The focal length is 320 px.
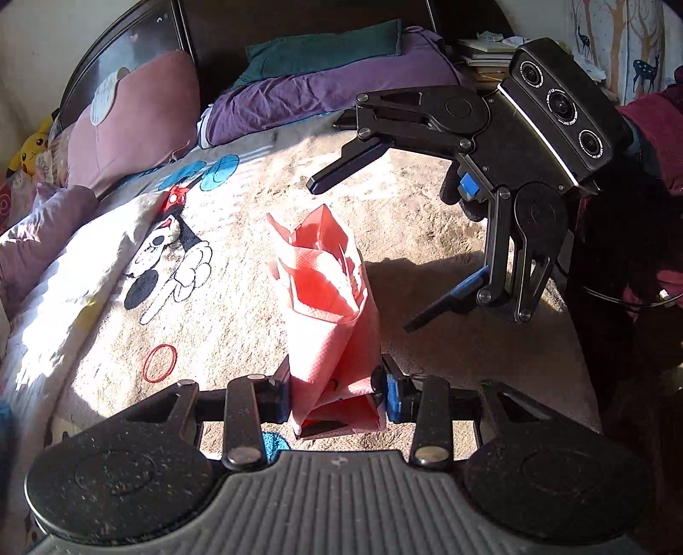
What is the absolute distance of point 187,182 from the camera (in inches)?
20.81

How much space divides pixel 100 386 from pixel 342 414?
30.5 centimetres

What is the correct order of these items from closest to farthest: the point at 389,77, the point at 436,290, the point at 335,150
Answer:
1. the point at 436,290
2. the point at 335,150
3. the point at 389,77

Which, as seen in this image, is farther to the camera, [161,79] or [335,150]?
[161,79]

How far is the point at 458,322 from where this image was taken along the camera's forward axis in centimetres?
22.8

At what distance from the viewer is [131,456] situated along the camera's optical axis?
4.8 centimetres

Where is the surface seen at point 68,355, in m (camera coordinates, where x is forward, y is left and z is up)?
(0.294, 0.349, -0.093)

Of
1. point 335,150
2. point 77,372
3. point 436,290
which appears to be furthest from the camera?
point 335,150

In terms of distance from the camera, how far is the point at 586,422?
153mm

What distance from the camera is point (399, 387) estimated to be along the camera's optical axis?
0.11m

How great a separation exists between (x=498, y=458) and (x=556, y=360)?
187 millimetres

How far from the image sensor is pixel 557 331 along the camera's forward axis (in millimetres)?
202

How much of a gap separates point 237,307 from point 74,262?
440 millimetres

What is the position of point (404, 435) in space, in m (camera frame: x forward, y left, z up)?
(0.184, -0.042, -0.096)

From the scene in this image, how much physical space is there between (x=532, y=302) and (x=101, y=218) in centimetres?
73.6

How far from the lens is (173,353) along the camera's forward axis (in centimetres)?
27.5

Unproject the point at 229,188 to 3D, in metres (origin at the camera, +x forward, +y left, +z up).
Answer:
(0.463, 0.169, 0.149)

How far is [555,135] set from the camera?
0.438 feet

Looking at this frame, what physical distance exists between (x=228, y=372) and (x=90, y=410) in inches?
7.48

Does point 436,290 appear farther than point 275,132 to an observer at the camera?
No

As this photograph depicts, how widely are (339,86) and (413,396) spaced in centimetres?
63.1

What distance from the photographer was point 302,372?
0.12 metres

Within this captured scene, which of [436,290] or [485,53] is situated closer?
[436,290]
